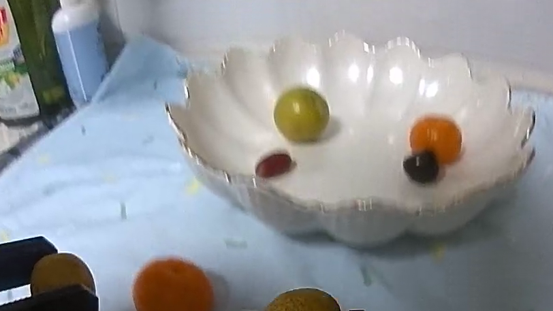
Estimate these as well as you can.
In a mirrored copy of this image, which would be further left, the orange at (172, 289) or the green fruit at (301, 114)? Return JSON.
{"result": "the green fruit"}
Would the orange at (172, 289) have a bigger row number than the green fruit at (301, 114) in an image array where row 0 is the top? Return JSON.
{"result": "yes"}
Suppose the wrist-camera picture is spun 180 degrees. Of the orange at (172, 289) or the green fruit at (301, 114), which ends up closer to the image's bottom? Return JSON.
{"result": "the green fruit"}
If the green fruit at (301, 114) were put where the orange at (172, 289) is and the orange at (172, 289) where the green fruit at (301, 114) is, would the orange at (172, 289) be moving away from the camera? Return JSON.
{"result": "yes"}
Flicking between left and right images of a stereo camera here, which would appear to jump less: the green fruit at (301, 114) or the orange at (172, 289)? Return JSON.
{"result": "the green fruit"}
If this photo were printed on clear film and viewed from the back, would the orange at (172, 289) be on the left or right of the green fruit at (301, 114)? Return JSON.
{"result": "right"}
